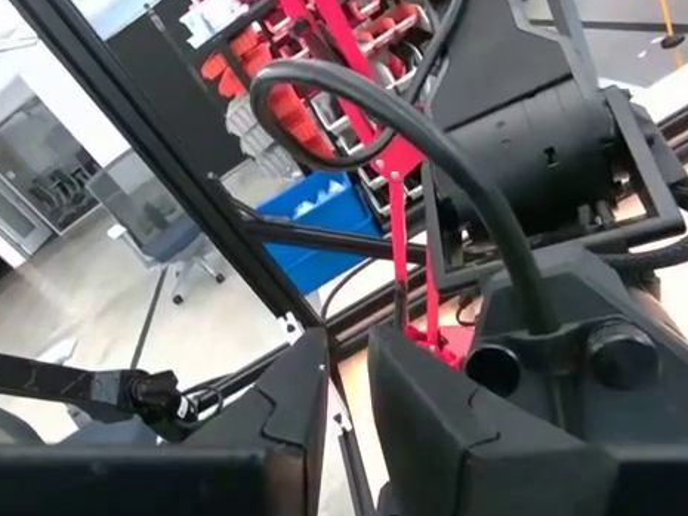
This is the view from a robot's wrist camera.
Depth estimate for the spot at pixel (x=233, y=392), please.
685 mm
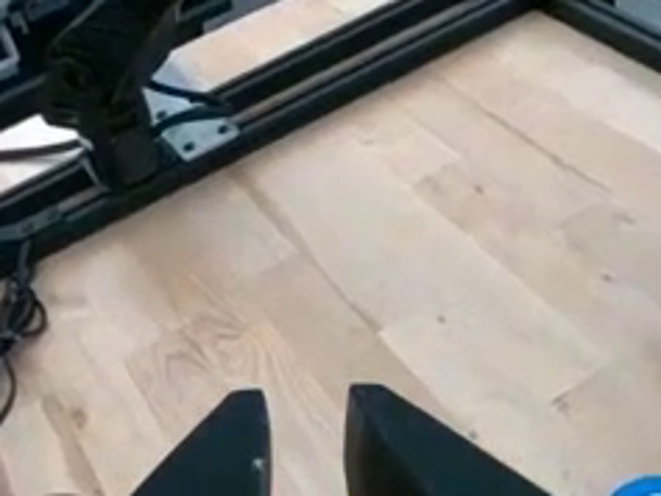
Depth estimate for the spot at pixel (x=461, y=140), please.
677 mm
